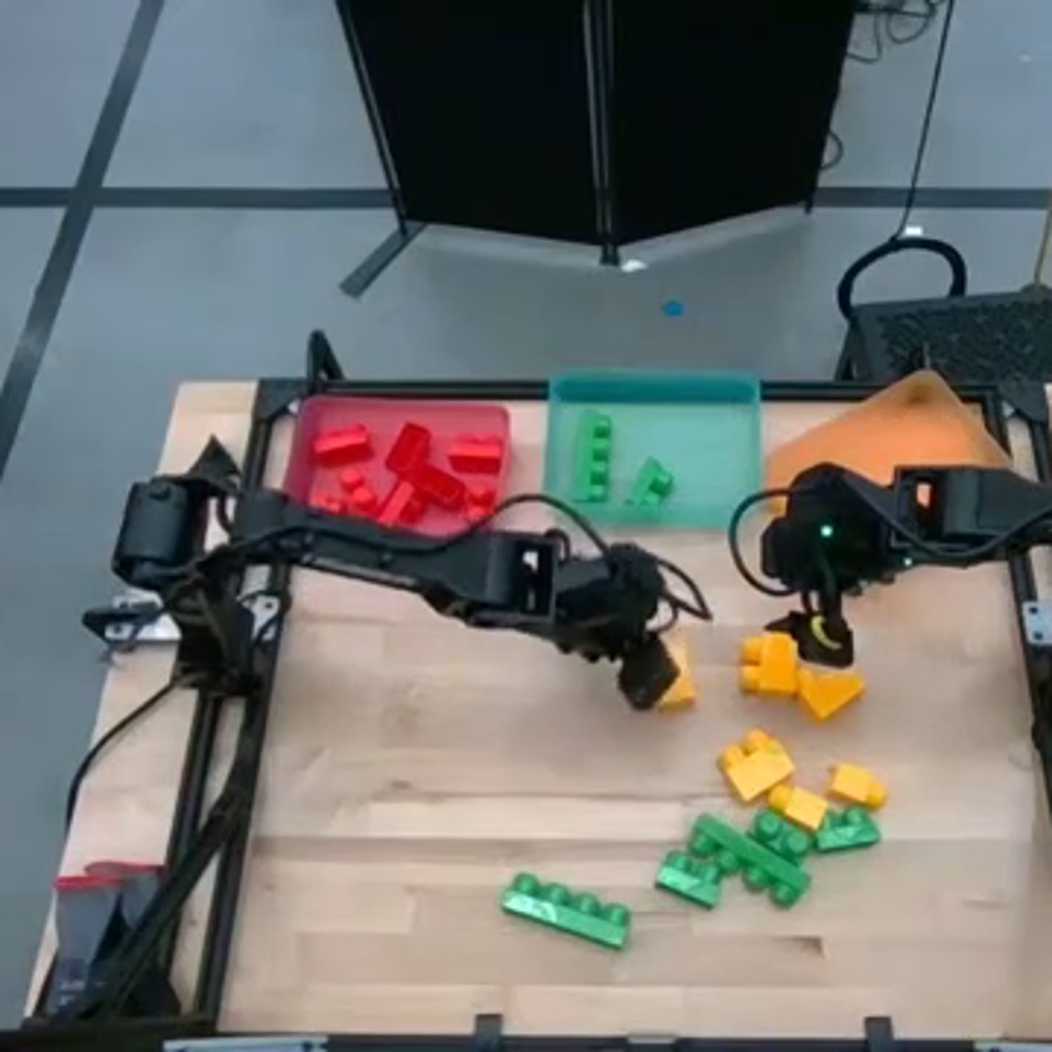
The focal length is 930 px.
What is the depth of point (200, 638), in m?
0.87
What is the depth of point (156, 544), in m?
0.67
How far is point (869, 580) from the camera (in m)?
0.83
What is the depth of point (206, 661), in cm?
89.1
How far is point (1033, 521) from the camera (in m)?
0.71
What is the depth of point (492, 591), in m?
0.75
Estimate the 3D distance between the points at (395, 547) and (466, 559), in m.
0.06
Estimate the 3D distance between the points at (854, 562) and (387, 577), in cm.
39.7
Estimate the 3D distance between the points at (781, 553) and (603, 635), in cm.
17.9
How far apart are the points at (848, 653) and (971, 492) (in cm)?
19.6
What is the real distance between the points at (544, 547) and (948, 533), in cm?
32.8
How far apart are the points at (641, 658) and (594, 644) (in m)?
0.04
